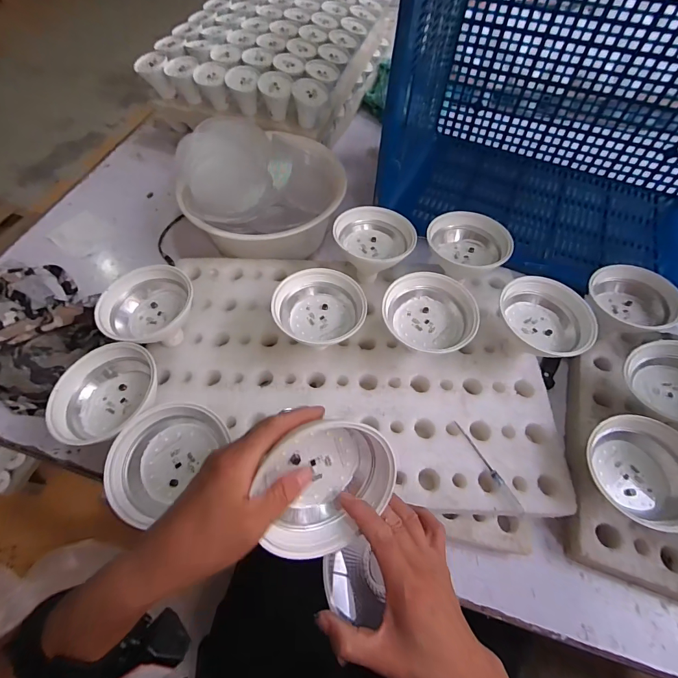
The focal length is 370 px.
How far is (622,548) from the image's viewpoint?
0.428m

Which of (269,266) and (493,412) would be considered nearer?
(493,412)

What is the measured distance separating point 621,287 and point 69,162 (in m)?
2.347

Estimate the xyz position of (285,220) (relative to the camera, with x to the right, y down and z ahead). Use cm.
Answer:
(-9.3, -20.6, 64.6)

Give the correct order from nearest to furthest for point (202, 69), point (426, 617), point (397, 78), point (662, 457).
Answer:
point (426, 617) < point (662, 457) < point (397, 78) < point (202, 69)

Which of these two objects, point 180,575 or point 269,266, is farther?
point 269,266

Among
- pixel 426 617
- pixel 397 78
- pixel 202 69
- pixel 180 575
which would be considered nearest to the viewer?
pixel 180 575

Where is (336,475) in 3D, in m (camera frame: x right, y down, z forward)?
(-0.002, 0.116, 0.316)

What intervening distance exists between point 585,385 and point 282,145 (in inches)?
23.60

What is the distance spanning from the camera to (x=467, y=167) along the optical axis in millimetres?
833

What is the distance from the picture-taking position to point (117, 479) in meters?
0.353

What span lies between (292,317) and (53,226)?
1.925ft

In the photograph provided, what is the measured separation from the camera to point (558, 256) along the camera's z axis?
2.282 feet

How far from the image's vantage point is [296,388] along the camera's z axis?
484 millimetres

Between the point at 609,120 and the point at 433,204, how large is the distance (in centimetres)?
37.7

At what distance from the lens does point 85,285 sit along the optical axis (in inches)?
25.52

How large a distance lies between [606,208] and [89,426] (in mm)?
977

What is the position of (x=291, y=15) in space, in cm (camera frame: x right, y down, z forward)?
(-10.4, -71.1, 80.6)

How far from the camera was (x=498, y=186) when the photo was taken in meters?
0.804

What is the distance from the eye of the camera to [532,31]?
2.232ft

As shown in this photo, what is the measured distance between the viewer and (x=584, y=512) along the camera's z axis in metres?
0.449

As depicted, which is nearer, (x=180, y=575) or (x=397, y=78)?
(x=180, y=575)

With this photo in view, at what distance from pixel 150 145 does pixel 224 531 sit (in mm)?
937
